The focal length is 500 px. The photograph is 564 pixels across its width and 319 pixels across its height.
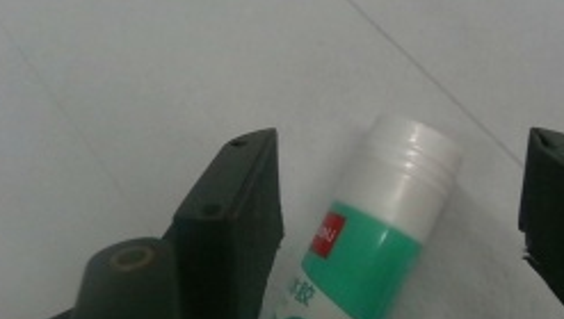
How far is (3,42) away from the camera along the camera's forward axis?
0.592 feet

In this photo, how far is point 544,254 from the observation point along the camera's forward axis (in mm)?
86

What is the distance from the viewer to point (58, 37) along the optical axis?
6.94 inches

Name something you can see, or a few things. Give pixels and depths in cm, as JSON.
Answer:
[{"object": "green-and-white glue stick", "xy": [355, 265], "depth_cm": 11.2}]

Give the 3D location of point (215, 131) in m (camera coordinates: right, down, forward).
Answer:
(-0.019, -0.009, 0.156)

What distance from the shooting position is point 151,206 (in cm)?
15.5

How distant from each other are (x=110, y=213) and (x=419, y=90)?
0.099m

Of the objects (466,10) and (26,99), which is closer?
(466,10)

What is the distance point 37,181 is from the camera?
165 millimetres

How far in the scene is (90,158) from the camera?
0.535 ft

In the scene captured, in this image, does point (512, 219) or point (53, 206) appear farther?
point (53, 206)

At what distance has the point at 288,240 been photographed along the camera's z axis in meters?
0.143

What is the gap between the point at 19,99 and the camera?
6.84 inches

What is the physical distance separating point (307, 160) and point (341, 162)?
0.033ft

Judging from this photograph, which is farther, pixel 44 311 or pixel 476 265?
pixel 44 311

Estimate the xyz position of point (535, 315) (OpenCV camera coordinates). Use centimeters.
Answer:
(6.6, 4.1, 12.3)

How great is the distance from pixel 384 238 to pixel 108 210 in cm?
8.7
